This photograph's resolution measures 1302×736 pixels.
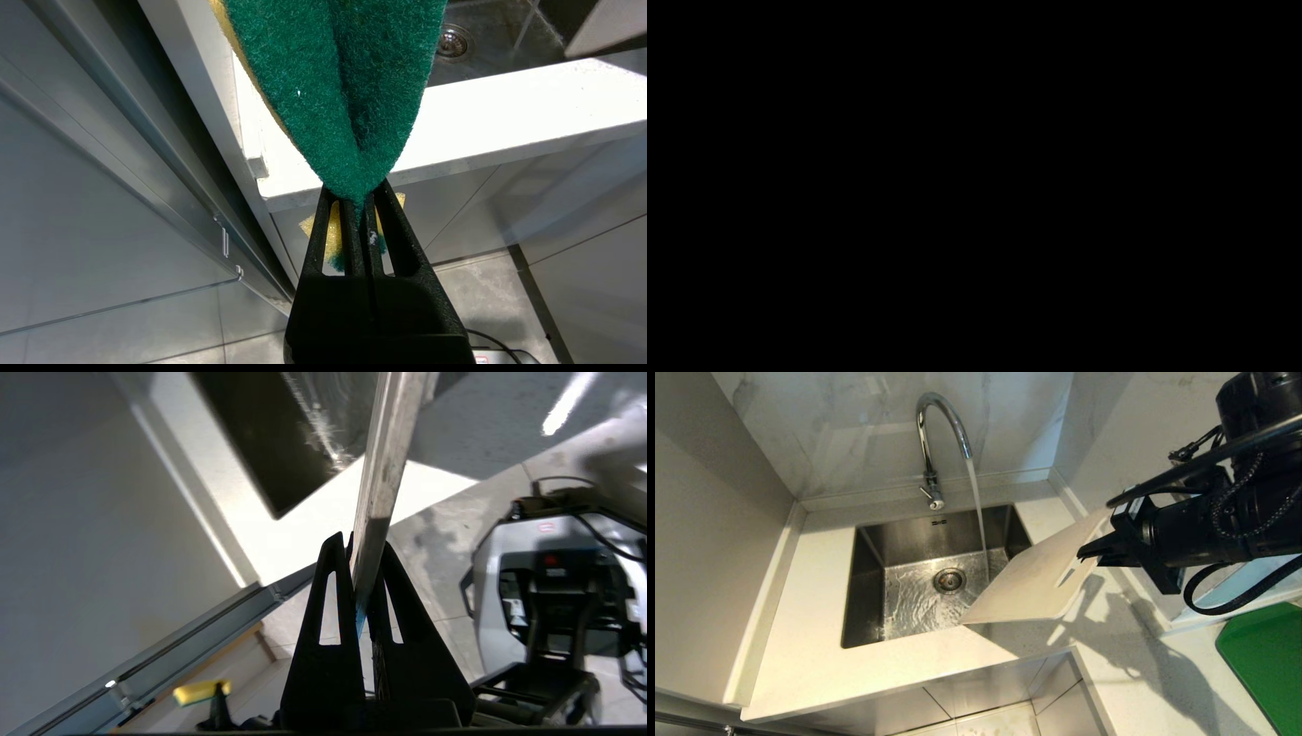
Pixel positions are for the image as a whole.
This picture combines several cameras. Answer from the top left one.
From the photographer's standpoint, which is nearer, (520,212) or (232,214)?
(232,214)

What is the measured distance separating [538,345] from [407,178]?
985 mm

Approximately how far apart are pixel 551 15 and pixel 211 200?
80.8 centimetres

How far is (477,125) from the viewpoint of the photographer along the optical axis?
37.1 centimetres

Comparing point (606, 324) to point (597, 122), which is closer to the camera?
point (597, 122)

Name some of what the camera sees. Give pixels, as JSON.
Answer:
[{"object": "folded green sponge", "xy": [330, 79]}]

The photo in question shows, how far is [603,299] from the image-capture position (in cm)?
79.1

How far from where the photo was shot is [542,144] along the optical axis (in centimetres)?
37.0

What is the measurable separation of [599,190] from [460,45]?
416 mm

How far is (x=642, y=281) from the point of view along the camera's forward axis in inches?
26.77

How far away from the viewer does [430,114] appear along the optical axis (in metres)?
0.378

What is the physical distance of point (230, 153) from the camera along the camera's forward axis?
307 millimetres

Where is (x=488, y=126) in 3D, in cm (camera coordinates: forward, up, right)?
(37.0, 6.0, 17.8)

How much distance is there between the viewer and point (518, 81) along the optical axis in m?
0.398

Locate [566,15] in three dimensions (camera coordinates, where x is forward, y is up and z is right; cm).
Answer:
(69.1, 33.8, 49.5)

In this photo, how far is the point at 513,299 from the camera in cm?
108.1

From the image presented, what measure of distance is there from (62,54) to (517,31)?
87.9 centimetres

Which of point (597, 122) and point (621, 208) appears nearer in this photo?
point (597, 122)
